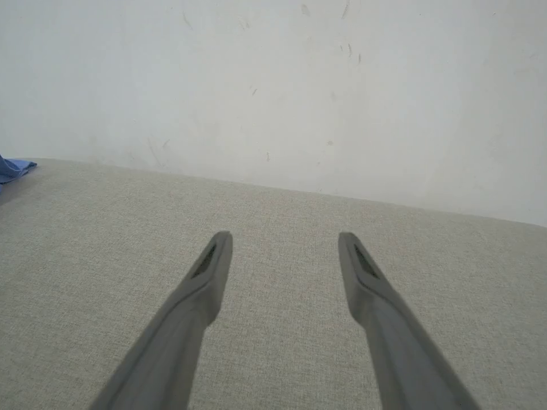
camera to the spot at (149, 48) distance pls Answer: 54.4cm
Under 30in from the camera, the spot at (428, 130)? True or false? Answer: true
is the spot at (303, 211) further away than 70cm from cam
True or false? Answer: false
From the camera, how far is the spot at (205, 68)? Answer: 53.8cm
